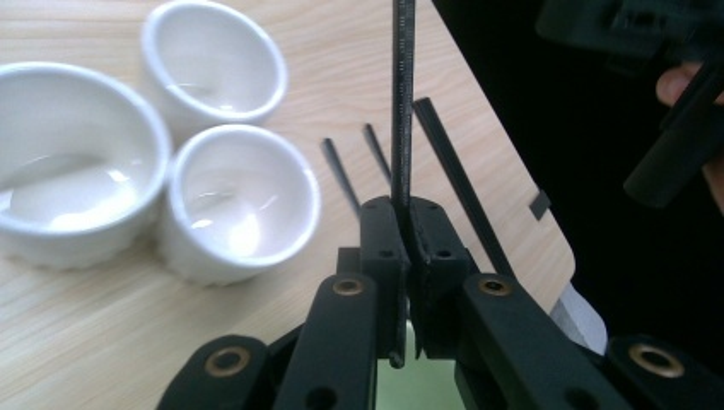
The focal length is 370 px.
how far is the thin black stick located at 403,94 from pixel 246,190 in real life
Looks like 5.2 inches.
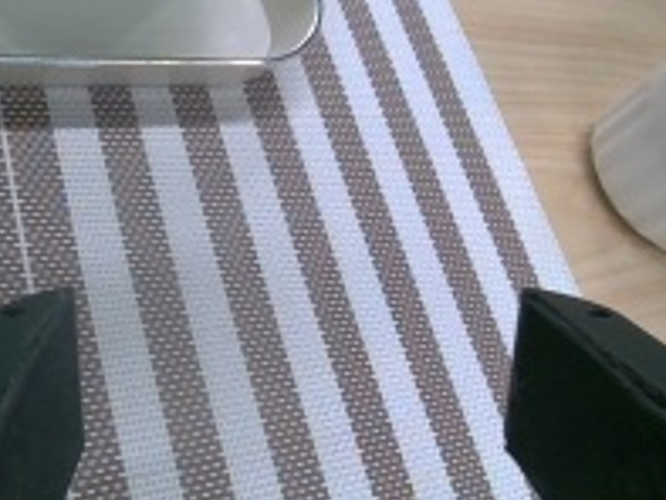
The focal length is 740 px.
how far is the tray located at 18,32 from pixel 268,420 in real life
Looks like 4.6 inches.
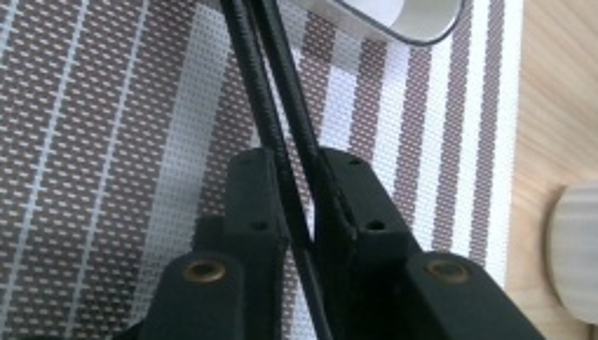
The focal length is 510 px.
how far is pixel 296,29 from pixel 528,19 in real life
Looks like 5.5 inches.
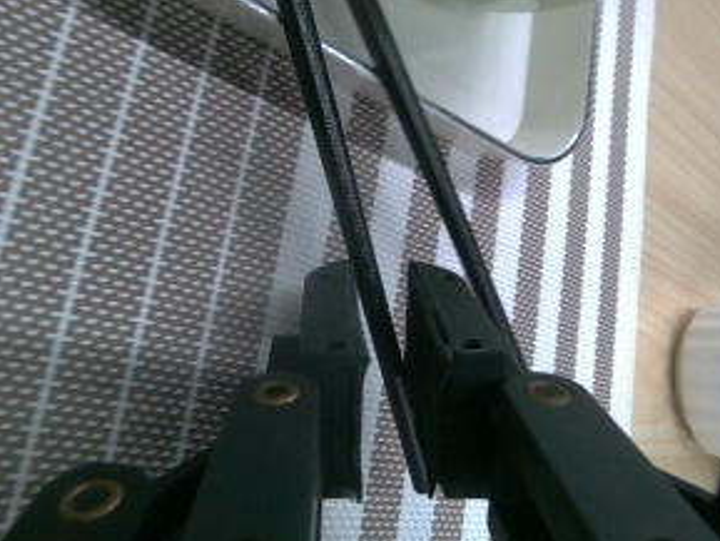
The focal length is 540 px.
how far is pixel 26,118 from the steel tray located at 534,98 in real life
Looks like 5.4 inches.
